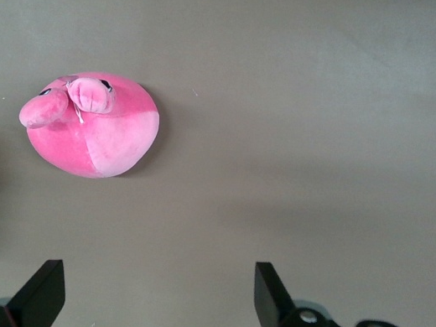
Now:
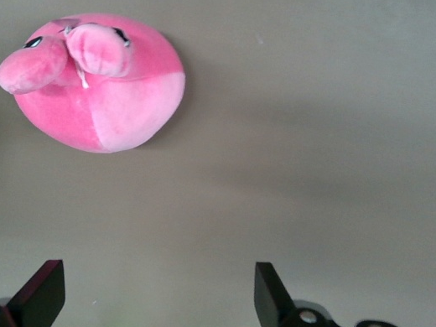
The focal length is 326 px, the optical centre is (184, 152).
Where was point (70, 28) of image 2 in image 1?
[70, 82]
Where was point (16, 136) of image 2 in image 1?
[27, 172]
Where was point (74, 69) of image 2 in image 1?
[73, 110]
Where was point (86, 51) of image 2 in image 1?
[81, 95]
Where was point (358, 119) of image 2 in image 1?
[304, 142]
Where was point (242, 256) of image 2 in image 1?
[223, 269]
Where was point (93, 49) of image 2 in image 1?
[86, 94]
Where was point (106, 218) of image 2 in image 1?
[102, 241]
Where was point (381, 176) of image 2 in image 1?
[333, 189]
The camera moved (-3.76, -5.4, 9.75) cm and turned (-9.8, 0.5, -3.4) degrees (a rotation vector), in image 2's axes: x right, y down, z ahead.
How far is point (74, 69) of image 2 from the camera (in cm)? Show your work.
In image 1: (73, 110)
Lens distortion: small
Without the rotation = (73, 110) rotated by (9.8, -0.5, 3.4) degrees = (70, 44)
Shift in y = 44 - 69 = -25 px
Pixels from centre = 44 - 152 = -108 px
Depth = (focal length * move down - pixels from centre * move ahead) / shift = (326 * (-5.4) - (-108) * 9.75) / (-25) = (-1760.4 - (-1053)) / (-25) = -707.4 / (-25) = 28.3 cm
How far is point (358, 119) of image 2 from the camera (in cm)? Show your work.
In image 1: (304, 142)
Lens distortion: small
Without the rotation = (304, 142) rotated by (9.8, -0.5, 3.4) degrees = (305, 93)
Shift in x = 305 - 358 = -53 px
Pixels from centre = 305 - 184 = 121 px
Depth = (focal length * move right - pixels from centre * move ahead) / shift = (326 * (-3.76) - 121 * 9.75) / (-53) = (-1225.76 - 1179.75) / (-53) = -2405.51 / (-53) = 45.4 cm
